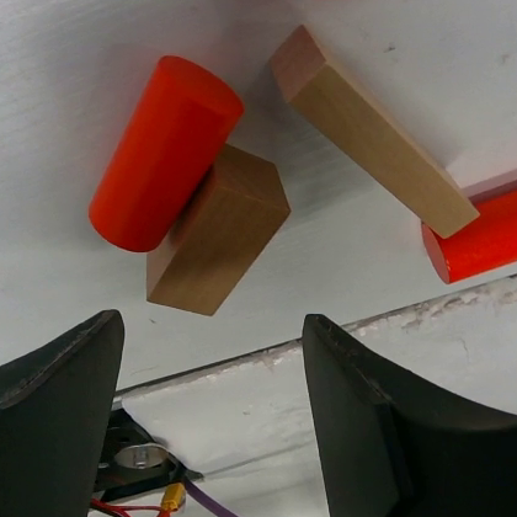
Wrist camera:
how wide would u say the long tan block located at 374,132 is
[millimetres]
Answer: 14
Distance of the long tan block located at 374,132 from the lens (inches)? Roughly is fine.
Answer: 5
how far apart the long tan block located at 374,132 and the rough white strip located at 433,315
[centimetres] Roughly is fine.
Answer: 13
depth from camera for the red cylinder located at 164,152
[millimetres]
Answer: 119
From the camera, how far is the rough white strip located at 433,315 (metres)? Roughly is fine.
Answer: 0.22
